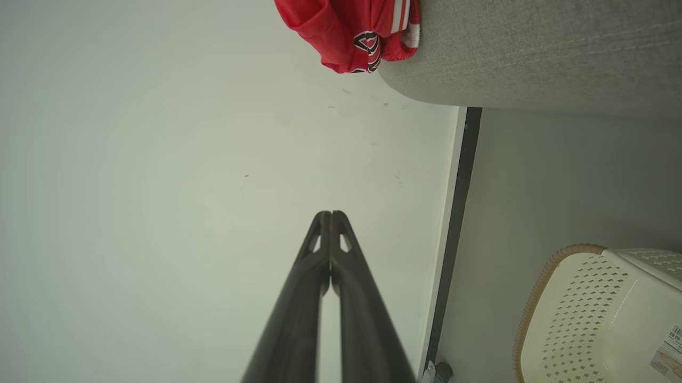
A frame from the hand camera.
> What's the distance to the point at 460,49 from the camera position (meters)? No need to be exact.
It's about 0.21 m away.
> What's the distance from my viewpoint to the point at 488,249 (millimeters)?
About 666 mm.
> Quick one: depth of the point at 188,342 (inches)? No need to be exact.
Close to 33 in.
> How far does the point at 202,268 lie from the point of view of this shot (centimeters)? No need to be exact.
72 cm, roughly.
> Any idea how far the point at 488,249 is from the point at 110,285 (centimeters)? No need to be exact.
About 104 cm, straight-line.
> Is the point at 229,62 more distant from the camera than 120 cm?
no
